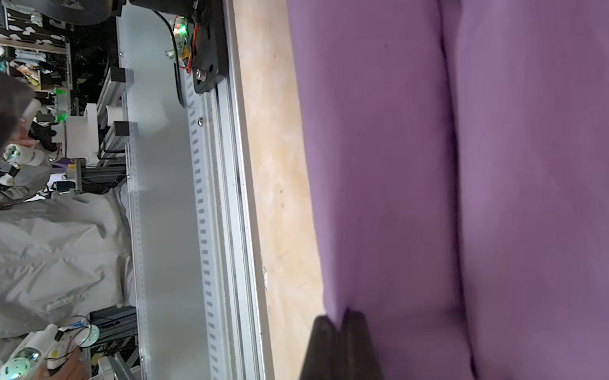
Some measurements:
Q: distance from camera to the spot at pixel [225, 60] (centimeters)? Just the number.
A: 30.3
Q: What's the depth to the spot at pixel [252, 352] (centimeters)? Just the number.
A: 30.4
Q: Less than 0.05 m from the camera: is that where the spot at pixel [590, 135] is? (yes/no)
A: No
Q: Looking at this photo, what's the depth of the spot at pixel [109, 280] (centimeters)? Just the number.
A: 102.2
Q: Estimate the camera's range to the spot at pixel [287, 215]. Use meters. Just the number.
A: 0.243
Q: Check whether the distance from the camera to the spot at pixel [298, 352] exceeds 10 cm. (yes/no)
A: Yes
